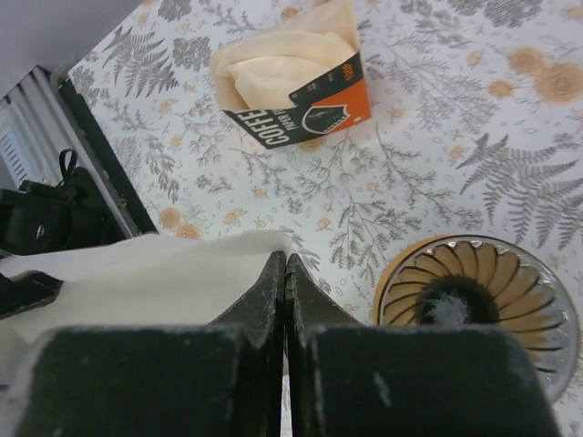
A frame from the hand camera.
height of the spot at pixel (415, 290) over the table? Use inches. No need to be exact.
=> 4
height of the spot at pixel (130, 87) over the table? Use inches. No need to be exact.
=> 0
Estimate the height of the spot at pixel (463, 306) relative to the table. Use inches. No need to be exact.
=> 4
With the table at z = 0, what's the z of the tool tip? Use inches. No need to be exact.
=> 10
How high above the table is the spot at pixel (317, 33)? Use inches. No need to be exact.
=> 4
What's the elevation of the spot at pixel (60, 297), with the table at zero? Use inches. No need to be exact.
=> 11
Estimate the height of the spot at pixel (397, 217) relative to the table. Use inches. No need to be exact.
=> 0
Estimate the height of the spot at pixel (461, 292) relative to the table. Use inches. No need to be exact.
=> 4
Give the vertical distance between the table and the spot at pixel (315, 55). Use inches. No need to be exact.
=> 4
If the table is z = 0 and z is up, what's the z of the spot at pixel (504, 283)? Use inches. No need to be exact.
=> 5
